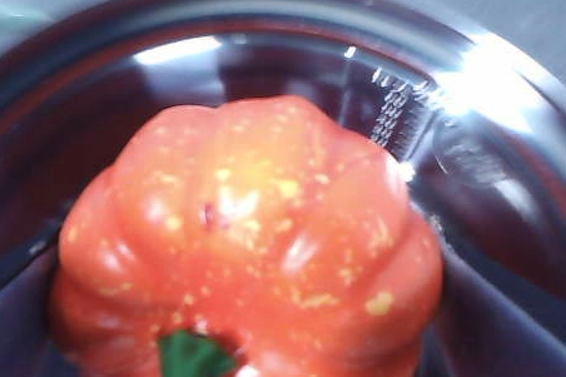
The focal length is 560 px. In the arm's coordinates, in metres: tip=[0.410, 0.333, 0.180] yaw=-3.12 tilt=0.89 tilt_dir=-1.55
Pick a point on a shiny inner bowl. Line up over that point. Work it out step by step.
Shiny inner bowl: at (510, 172)
Spot straight below the gripper: (243, 241)
Offset right in the image: about 0.088 m
Offset up in the image: about 0.038 m
Image right, in the arm's axes = (cos(yaw), sin(yaw)) = (cos(-3.12), sin(-3.12)) = (-1.000, -0.022)
Image up, in the arm's axes = (-sin(yaw), cos(yaw)) = (0.022, -1.000)
Move = offset right * image right + offset up * image up = 0.088 * (-1.000, -0.022) + 0.038 * (0.022, -1.000) = (-0.087, -0.040) m
Goal = tip + move = (0.410, 0.333) + (-0.087, -0.040) = (0.323, 0.293) m
Distance to move = sqrt((-0.087)^2 + (-0.040)^2) = 0.096 m
Already lined up (within 0.02 m)? 0.096 >= 0.02, so no
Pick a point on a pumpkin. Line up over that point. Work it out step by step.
Pumpkin: at (253, 258)
Spot straight below the gripper: (243, 241)
Offset right in the image: about 0.002 m
Offset up in the image: about -0.016 m
Image right, in the arm's axes = (cos(yaw), sin(yaw)) = (cos(-3.12), sin(-3.12)) = (-1.000, -0.022)
Image up, in the arm's axes = (-sin(yaw), cos(yaw)) = (0.022, -1.000)
Move = offset right * image right + offset up * image up = 0.002 * (-1.000, -0.022) + (-0.016) * (0.022, -1.000) = (-0.002, 0.016) m
Goal = tip + move = (0.410, 0.333) + (-0.002, 0.016) = (0.408, 0.349) m
Distance to move = sqrt((-0.002)^2 + 0.016^2) = 0.016 m
Already lined up (within 0.02 m)? 0.016 < 0.02, so yes
